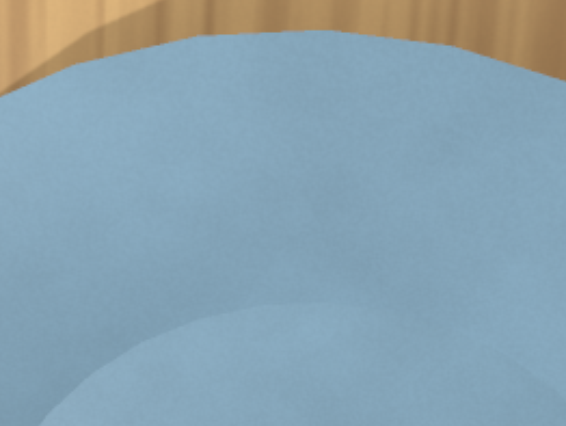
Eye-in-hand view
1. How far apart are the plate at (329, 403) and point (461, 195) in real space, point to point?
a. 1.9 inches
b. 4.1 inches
a
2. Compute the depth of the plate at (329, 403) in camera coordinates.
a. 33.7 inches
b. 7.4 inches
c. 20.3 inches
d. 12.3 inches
b
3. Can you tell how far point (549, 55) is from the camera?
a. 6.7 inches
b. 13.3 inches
a
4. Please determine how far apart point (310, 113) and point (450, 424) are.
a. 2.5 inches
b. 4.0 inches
a
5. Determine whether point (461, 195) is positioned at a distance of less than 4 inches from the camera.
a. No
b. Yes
a
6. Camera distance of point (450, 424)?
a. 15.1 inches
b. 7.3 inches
b
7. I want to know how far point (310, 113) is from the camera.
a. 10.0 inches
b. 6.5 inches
b
